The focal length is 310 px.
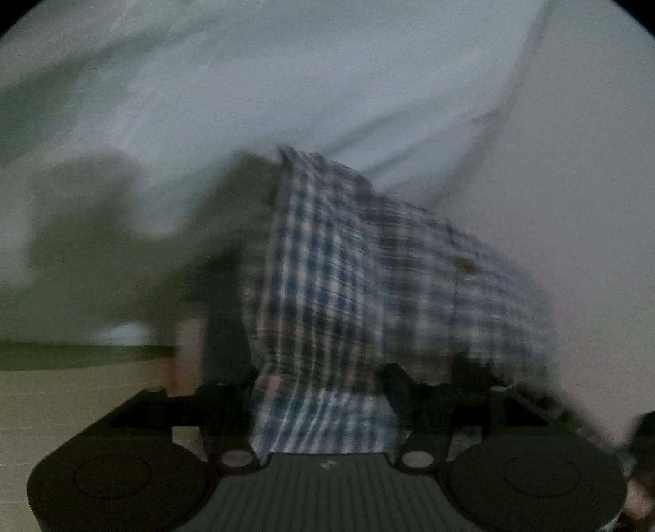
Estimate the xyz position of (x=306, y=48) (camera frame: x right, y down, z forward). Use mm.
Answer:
(-15, -169, 163)

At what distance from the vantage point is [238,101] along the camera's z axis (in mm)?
177

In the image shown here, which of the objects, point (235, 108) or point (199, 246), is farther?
point (199, 246)

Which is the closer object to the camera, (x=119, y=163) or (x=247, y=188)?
(x=119, y=163)

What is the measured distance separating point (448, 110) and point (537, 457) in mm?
316

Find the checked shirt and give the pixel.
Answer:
(360,278)

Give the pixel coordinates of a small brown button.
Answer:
(464,266)

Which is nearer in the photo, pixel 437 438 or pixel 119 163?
pixel 437 438

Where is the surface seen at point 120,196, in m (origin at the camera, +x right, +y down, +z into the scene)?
(-0.163, -0.073, 0.189)

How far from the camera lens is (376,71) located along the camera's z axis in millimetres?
197

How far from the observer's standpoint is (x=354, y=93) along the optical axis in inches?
8.22

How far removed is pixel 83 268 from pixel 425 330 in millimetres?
299

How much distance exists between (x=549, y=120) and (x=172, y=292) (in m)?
0.49

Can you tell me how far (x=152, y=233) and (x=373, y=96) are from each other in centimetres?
22.9

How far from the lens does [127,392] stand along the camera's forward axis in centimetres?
32.0

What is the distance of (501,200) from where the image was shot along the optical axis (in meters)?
0.30

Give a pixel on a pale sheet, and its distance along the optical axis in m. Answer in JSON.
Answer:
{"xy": [286, 82], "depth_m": 0.180}

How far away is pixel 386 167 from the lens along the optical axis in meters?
0.29

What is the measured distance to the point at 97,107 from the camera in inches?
4.95

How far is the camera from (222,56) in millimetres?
144
